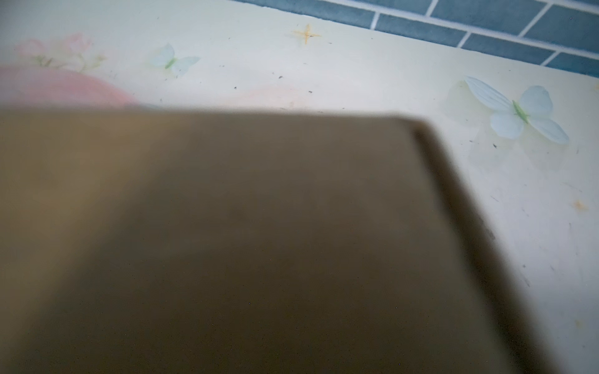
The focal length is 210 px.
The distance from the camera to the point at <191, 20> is 0.24 m.
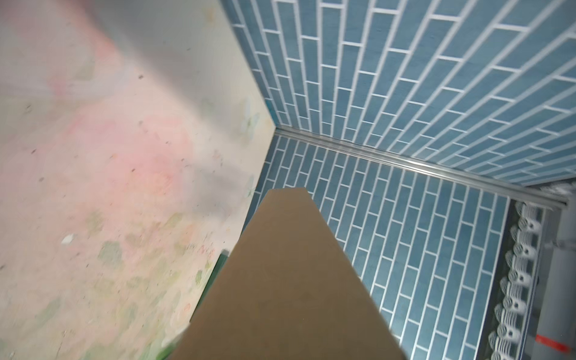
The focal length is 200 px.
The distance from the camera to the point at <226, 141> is 0.51 m.
